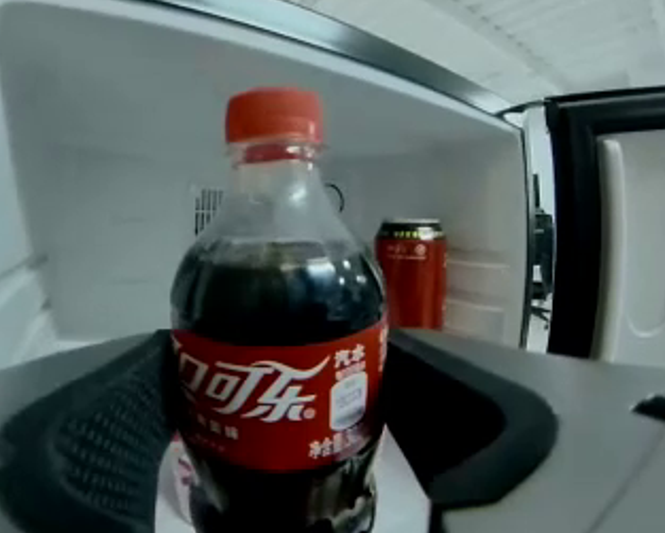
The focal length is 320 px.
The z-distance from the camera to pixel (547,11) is 1998 mm.
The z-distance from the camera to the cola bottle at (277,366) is 68 mm.
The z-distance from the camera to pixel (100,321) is 250 mm.
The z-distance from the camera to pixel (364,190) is 401 mm.
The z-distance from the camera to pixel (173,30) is 86 mm.
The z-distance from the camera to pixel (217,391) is 71 mm.
